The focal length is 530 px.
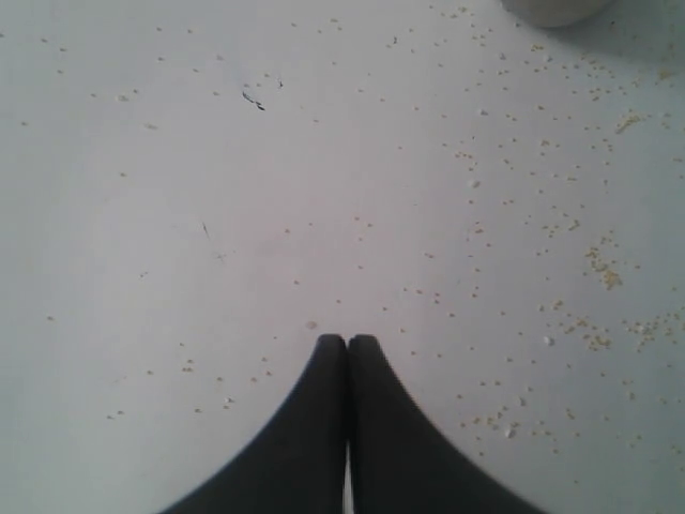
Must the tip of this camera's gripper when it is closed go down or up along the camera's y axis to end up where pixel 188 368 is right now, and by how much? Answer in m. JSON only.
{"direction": "down", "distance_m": 0.032}

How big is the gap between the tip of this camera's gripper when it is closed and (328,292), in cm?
14.3

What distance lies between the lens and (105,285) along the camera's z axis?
25.3 centimetres

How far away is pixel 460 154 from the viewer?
279 millimetres

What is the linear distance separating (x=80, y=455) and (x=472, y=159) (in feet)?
0.778

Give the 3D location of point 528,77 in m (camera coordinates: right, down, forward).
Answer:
(0.102, -0.085, 0.289)

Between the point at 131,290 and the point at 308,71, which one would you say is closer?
the point at 131,290

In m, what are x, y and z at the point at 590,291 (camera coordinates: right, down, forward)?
(0.129, 0.030, 0.275)

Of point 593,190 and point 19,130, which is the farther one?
point 593,190

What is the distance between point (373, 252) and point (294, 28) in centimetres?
12.6

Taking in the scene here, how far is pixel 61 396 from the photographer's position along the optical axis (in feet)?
0.801

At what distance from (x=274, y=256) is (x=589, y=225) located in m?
0.166

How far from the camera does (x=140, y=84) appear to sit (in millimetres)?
269

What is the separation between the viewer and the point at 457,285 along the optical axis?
0.882 feet

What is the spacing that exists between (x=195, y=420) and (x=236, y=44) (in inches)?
7.44

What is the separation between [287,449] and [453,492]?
0.076 ft

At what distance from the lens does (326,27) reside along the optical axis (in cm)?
28.3

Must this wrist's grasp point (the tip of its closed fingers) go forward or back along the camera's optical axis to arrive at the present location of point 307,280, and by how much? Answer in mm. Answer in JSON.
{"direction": "forward", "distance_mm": 143}

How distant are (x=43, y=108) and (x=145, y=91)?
4.9 centimetres

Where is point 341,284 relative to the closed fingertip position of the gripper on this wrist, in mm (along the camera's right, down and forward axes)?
(-1, -6, 144)

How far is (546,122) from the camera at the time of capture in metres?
0.286

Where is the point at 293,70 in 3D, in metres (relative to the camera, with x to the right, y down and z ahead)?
(-0.025, -0.086, 0.278)

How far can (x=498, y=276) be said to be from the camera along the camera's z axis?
0.272 meters

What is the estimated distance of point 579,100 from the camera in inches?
11.42
